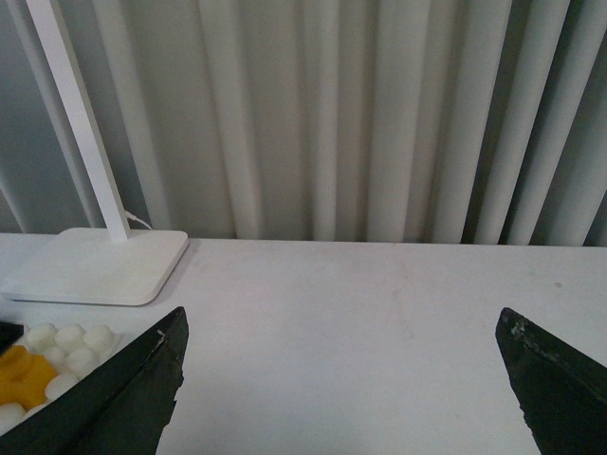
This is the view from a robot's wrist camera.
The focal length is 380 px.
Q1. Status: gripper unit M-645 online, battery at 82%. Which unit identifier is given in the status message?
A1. Unit M-645.

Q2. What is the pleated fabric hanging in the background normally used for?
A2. It is normally used to block light, provide privacy or screen off an area.

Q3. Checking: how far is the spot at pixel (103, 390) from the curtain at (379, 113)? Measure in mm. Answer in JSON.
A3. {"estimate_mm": 506}

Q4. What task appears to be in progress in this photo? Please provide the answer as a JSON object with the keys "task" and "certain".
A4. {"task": "unclear; the gripper is open over a mostly empty white table", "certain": false}

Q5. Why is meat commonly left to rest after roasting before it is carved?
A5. Resting allows the juices to redistribute, so that less liquid is lost when the meat is carved.

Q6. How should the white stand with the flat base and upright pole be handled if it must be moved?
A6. It should be lifted with its base supported and kept upright, taking care not to pull on the attached cord.

